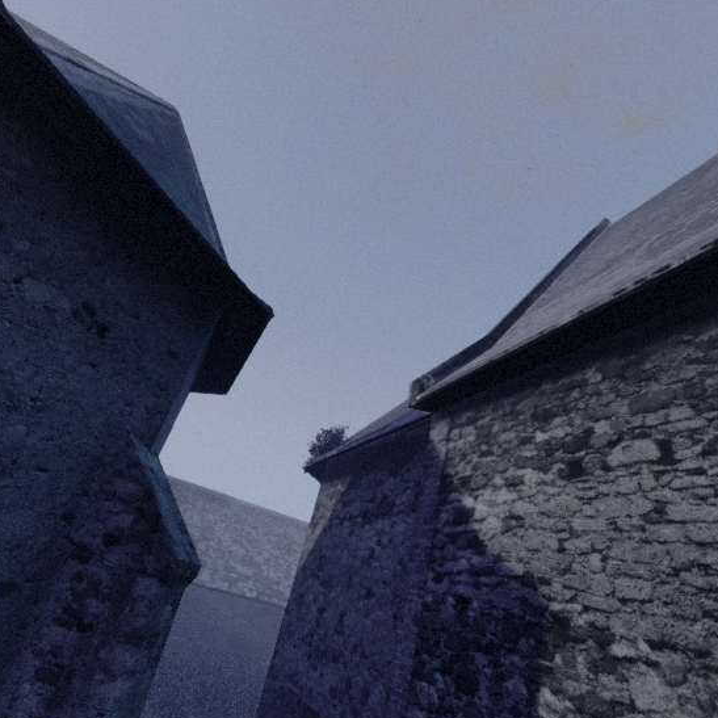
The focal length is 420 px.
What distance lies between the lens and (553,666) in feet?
10.4

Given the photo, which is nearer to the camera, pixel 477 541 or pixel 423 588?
pixel 477 541

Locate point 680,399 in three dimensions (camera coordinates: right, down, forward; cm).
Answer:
(242, 31, 322)

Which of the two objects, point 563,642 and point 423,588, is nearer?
point 563,642

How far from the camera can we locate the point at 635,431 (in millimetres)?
3420

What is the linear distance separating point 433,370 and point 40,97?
5554mm

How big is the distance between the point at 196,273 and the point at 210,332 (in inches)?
40.9

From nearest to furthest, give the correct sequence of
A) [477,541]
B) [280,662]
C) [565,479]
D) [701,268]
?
[701,268] → [565,479] → [477,541] → [280,662]

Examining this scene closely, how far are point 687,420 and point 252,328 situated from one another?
512 cm

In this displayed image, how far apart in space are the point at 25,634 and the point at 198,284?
158 inches

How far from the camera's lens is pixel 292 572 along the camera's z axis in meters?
29.8

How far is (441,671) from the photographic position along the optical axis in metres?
4.10

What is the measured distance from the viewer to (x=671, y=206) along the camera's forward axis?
23.2ft

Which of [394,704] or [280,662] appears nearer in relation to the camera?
[394,704]

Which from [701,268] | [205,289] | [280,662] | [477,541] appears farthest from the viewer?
[280,662]

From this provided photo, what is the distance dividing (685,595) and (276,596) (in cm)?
2936

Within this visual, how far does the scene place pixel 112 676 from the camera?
3.45m

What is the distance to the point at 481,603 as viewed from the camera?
404 cm

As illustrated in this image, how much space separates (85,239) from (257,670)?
22931 mm

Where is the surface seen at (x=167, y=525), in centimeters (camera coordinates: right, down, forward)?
(-191, 166, 410)

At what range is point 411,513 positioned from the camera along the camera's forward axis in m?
6.93

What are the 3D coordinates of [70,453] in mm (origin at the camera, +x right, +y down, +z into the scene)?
(-2830, 928, 4019)

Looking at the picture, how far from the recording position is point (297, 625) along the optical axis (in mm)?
8947
